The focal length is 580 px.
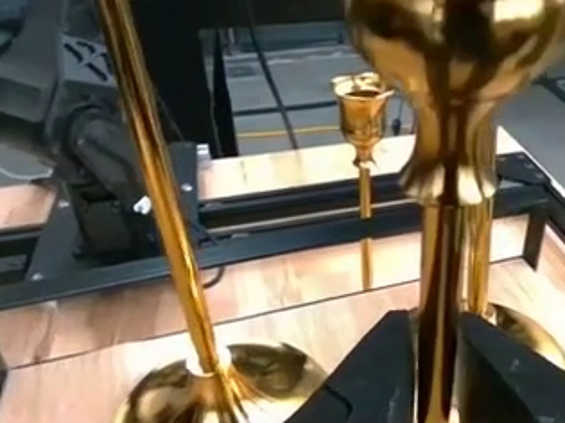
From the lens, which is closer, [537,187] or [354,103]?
[354,103]

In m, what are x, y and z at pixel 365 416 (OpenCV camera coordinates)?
(0.009, 0.023, 0.064)

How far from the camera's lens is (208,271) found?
1.601 ft

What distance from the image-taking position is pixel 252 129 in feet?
8.665

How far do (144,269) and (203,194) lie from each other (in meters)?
0.131

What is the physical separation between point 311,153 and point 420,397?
0.556m

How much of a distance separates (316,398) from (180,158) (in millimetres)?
553

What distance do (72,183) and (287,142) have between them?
209.4 centimetres

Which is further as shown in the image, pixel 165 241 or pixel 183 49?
pixel 183 49

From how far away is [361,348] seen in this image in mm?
86

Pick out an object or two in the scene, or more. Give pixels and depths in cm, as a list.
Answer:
- candle stick holder (456, 18): 7.3 cm

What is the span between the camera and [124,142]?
0.439 m

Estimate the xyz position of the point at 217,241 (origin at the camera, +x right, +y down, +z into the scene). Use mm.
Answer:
(-51, 25, 498)

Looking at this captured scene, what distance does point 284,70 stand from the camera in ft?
10.682

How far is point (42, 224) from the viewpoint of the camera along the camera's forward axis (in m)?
0.560

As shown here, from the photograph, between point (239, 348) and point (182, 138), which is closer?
point (239, 348)

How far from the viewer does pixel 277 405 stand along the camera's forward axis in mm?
171

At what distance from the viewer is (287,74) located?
10.494 ft
